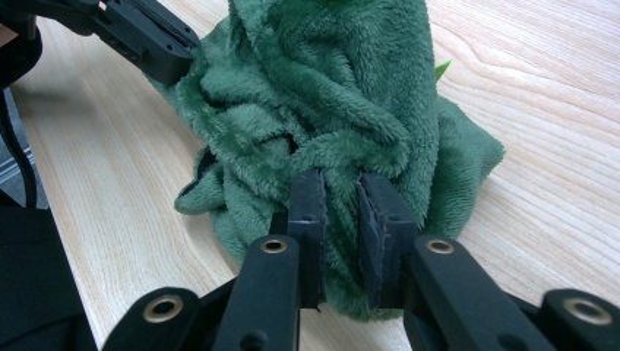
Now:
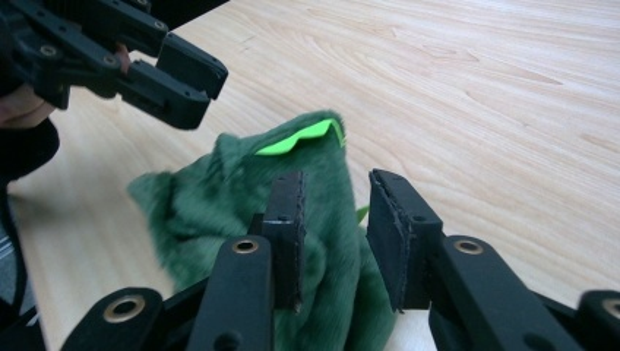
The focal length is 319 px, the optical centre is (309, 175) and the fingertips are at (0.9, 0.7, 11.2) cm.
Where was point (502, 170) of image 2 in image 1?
[602, 55]
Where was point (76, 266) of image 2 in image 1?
[92, 167]
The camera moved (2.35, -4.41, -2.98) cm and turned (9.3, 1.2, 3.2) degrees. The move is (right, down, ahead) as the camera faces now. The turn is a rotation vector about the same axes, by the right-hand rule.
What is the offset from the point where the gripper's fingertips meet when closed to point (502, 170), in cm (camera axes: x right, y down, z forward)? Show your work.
Match in image 1: (602, 55)
Lens distortion: small
Without the rotation = (602, 55) rotated by (-9.3, -1.2, -3.2) degrees = (571, 98)
Disparity in y = 98 − 170 = -72 px
Pixels from centre = 98 − 175 = -77 px
Depth = (focal length × move down − pixels from centre × move ahead) ÷ disparity = (319 × (-4.41) − (-77) × (-2.98)) ÷ (-72) = (-1406.79 − 229.46) ÷ (-72) = -1636.25 ÷ (-72) = 22.7 cm
Right of the camera = (x − centre x) × depth ÷ focal length = (502 − 309) × 22.7 ÷ 319 = 13.7 cm
Down from the camera = (y − centre y) × depth ÷ focal length = (170 − 175) × 22.7 ÷ 319 = -0.4 cm
Offset = (right, down, depth) − fingertips = (13.7, -0.4, 22.7) − (0.9, 0.7, 11.2) = (12.8, -1.1, 11.5) cm
If I closed now, would that point be between the fingertips? no
